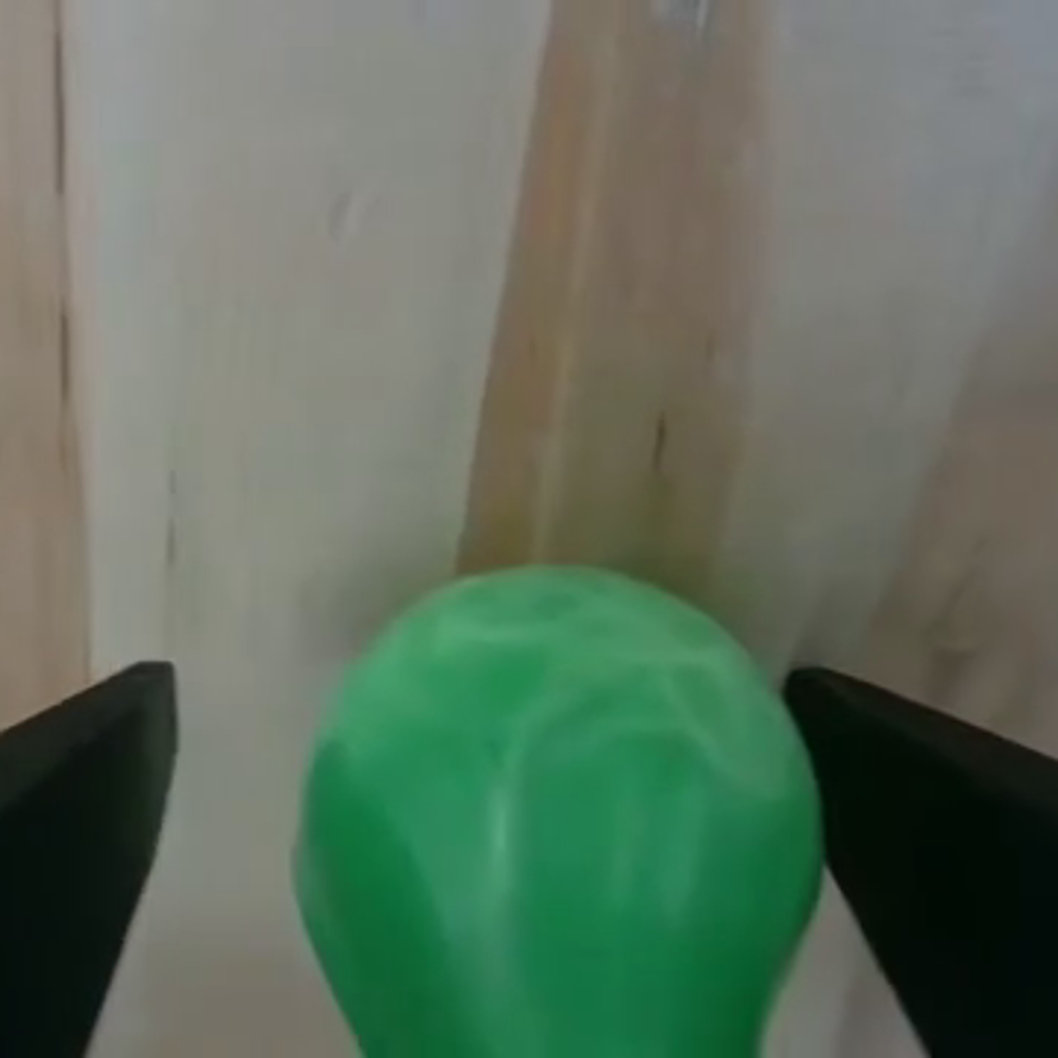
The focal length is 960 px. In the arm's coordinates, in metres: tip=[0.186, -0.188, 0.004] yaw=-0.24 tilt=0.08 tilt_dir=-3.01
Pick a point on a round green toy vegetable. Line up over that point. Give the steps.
Round green toy vegetable: pixel (562, 824)
Spot straight below the gripper: (488, 705)
Error right in the image ≈ 0.007 m
Error up in the image ≈ 0.003 m
Image right, in the arm's axes = (cos(yaw), sin(yaw)) = (cos(-0.24), sin(-0.24)) = (0.971, -0.238)
Image up, in the arm's axes = (-sin(yaw), cos(yaw)) = (0.238, 0.971)
Move = error right × image right + error up × image up = 0.007 × (0.971, -0.238) + 0.003 × (0.238, 0.971) = (0.008, 0.001) m
Target = tip + move = (0.186, -0.188) + (0.008, 0.001) = (0.194, -0.187) m
Length of the move = √(0.008² + 0.001²) = 0.008 m
Lined up already (within 0.02 m)? 0.008 < 0.02, so yes
